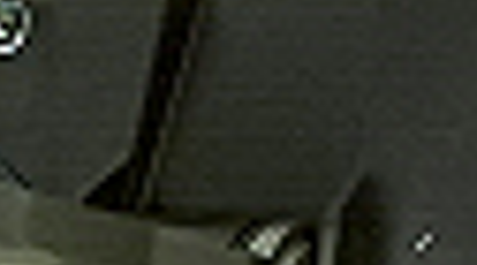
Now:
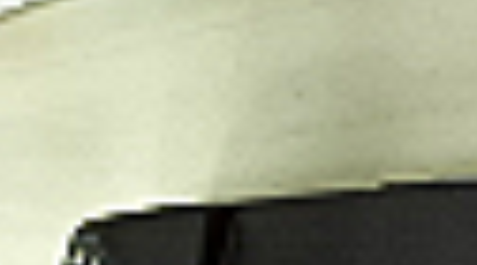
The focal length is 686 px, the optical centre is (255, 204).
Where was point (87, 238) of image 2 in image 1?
[12, 5]
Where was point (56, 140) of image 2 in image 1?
out of view
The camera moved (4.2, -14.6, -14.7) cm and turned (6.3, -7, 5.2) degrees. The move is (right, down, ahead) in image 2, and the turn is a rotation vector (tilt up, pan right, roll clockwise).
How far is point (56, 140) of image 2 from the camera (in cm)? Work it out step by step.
In image 1: out of view, so can't triangulate
Estimated depth ≈ 136.9 cm
